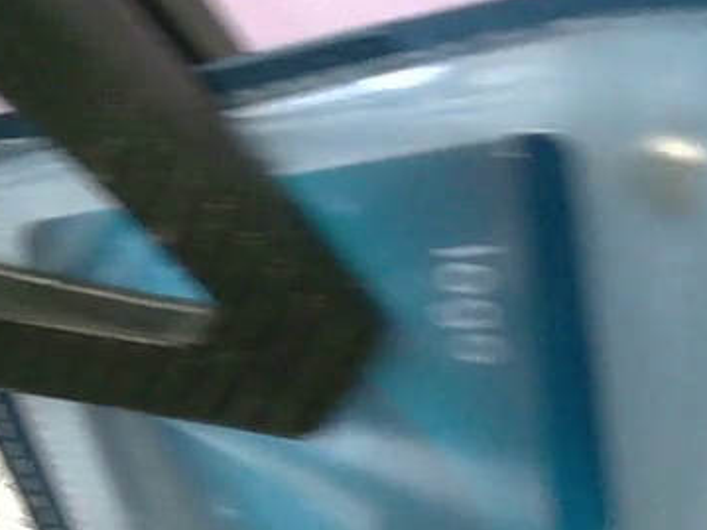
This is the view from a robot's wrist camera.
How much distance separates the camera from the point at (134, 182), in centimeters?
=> 6.8 cm
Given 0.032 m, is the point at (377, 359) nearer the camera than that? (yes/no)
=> no
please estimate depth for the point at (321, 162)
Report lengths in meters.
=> 0.075 m
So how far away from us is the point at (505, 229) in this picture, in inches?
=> 2.9 in
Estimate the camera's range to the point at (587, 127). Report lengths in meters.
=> 0.067 m
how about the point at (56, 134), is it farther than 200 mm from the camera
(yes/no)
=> no
